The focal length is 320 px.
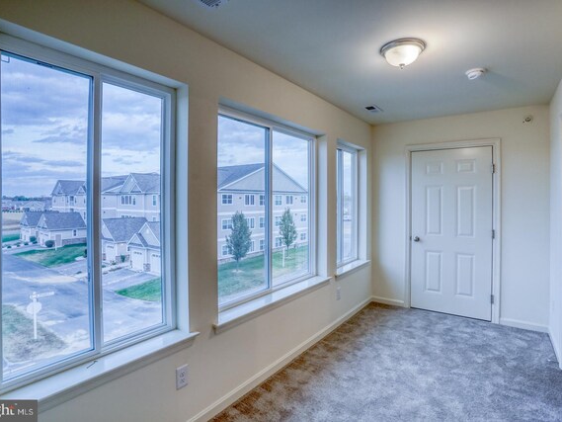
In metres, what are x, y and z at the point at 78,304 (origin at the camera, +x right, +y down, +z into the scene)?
(-1.01, 0.47, 1.62)

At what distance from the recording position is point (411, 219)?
4.21 metres

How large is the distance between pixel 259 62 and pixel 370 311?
10.5 feet

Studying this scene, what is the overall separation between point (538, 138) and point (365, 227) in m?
2.11

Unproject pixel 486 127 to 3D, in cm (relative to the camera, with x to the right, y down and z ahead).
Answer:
(238, -96, 370)

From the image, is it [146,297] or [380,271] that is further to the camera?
[380,271]

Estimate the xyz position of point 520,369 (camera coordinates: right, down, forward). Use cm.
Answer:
(199, 132, 266)

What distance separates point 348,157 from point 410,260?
159 centimetres

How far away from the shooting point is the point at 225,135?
7.91 ft

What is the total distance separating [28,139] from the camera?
1.45 m

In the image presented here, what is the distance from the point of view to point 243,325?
7.63 feet

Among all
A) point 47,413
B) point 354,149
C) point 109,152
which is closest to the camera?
point 47,413

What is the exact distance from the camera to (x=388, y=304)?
436 cm

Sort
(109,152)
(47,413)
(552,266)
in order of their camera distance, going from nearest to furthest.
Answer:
1. (47,413)
2. (109,152)
3. (552,266)

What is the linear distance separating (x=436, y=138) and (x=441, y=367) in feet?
8.65

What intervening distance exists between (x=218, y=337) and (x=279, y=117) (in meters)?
1.75

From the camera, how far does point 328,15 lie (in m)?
1.80

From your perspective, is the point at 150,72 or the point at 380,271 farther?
the point at 380,271

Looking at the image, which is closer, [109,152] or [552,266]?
[109,152]

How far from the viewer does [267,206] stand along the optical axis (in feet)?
9.24

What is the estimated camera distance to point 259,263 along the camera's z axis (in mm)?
2751

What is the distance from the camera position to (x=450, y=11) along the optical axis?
68.5 inches

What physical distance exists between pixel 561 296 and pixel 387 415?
6.05 ft
